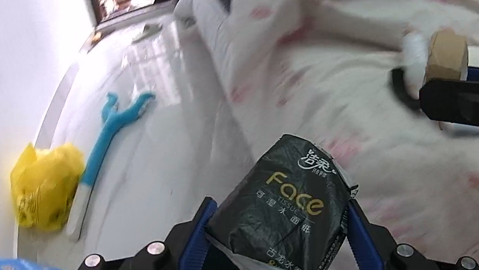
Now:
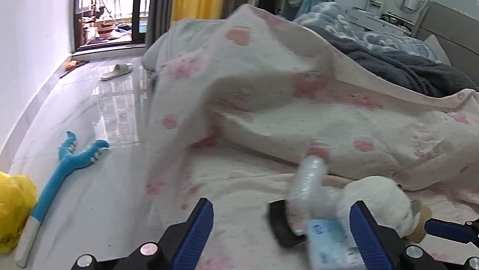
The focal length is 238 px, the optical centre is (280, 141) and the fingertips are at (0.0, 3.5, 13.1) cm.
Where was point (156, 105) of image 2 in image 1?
[238, 3]
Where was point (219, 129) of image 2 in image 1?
[310, 20]
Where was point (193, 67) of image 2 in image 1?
out of view
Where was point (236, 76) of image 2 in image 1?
out of view
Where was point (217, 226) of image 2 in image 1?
[337, 103]
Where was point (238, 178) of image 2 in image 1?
[344, 58]
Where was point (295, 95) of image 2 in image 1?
out of view
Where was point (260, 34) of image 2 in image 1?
out of view
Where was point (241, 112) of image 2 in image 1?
out of view
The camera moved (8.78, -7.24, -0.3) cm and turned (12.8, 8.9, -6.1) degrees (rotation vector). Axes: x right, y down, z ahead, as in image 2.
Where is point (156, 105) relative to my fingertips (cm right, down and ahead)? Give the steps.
In image 1: (238, 3)
Lens distortion: too large to triangulate
Depth by eye ~ 29.2 cm
Right of the camera ~ -16.9 cm
Down from the camera ~ -4.9 cm
Offset = (right, down, depth) - fingertips = (-16.9, -4.9, 29.2) - (0.0, 3.5, 13.1) = (-16.9, -8.4, 16.1) cm
Between the fingers? no
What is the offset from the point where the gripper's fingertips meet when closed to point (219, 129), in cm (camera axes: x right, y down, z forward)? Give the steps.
In image 1: (310, 20)
Lens distortion: too large to triangulate
Depth by eye ~ 30.6 cm
Right of the camera = (x - centre x) * depth / focal length = (219 - 280) * 30.6 / 238 = -7.8 cm
Down from the camera = (y - centre y) * depth / focal length = (129 - 141) * 30.6 / 238 = -1.5 cm
Offset = (right, down, depth) - fingertips = (-7.8, -1.5, 30.6) - (0.0, 3.5, 13.1) = (-7.8, -5.0, 17.5) cm
Between the fingers? no
